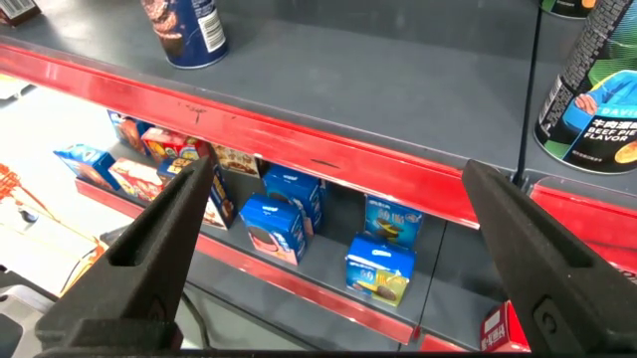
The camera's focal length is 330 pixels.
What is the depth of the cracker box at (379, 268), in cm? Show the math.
Real size ≈ 9.4 cm
Edge pixels: (346, 256), (408, 280)
Apparent size = √((408 − 346)² + (280 − 256)²) = 66 px
Depth = focal length × real size / apparent size = 330 × 9.4 / 66 = 47.0 cm
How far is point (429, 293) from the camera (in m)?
0.56
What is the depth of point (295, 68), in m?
0.32
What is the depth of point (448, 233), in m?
0.63
